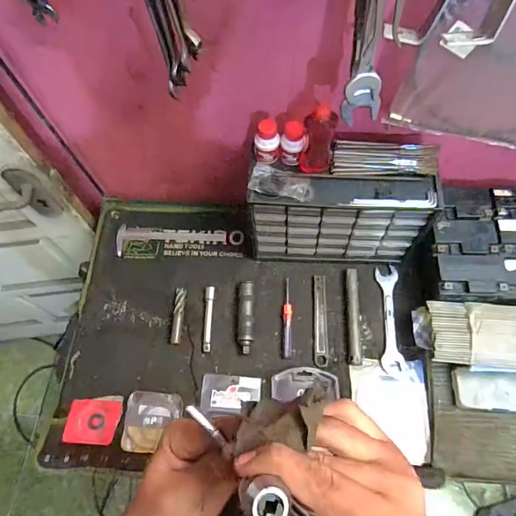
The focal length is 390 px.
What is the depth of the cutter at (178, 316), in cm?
74.1
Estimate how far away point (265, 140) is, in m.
0.594
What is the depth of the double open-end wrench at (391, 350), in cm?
74.0
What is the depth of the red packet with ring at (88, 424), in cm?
67.9
